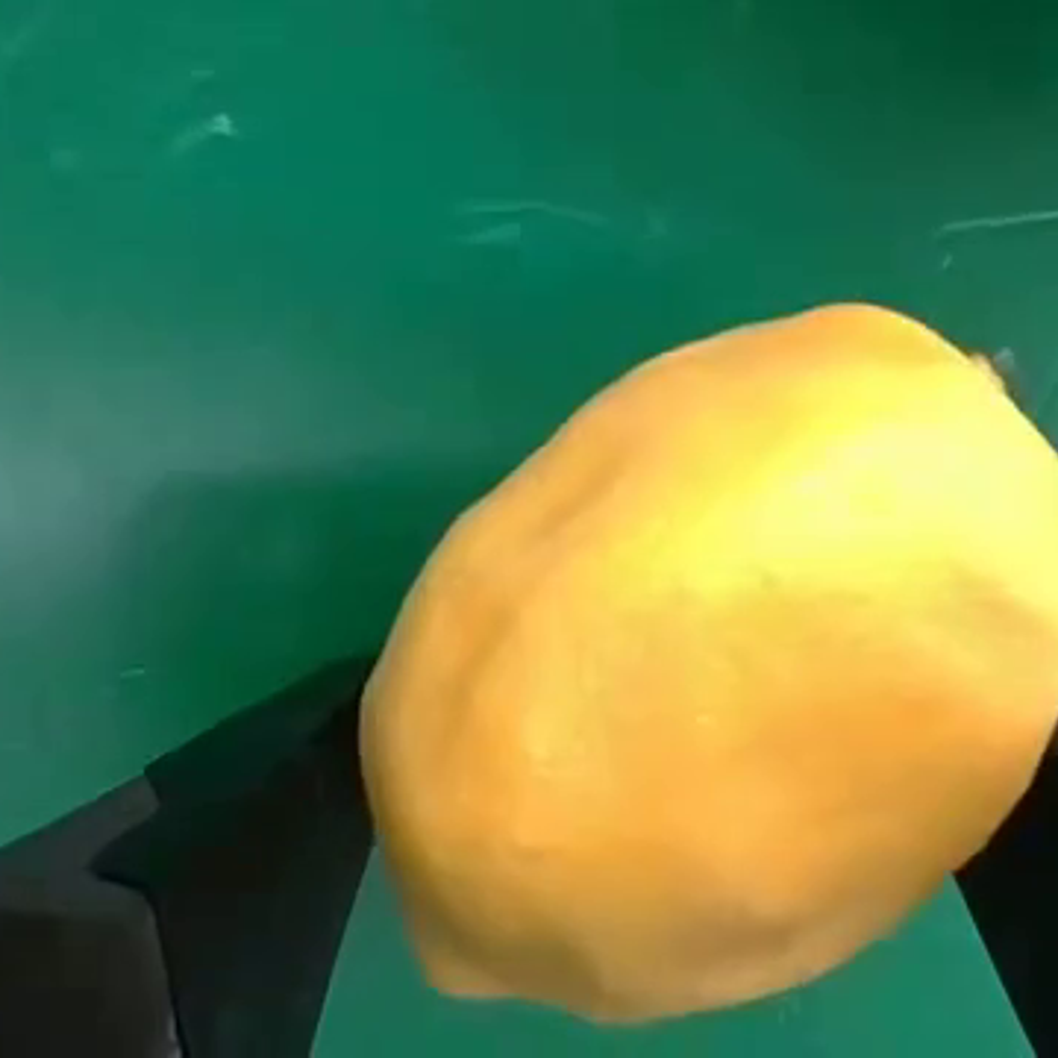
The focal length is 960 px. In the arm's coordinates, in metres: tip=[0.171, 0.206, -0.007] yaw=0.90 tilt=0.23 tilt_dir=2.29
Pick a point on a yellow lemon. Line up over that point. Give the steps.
Yellow lemon: pixel (727, 662)
Going straight down, the gripper lands at: (661, 703)
Error right in the picture ≈ 0.000 m
Error up in the picture ≈ 0.015 m
Picture right, in the arm's axes = (cos(yaw), sin(yaw)) = (cos(0.90), sin(0.90)) = (0.622, 0.783)
Picture up, in the arm's axes = (-sin(yaw), cos(yaw)) = (-0.783, 0.622)
Move = error right · picture right + error up · picture up = 0.000 · (0.622, 0.783) + 0.015 · (-0.783, 0.622) = (-0.012, 0.009) m
New position = tip + move = (0.171, 0.206) + (-0.012, 0.009) = (0.159, 0.215) m
Distance to move = √((-0.012)² + 0.009²) = 0.015 m
Lined up already (within 0.02 m)? 0.015 < 0.02, so yes
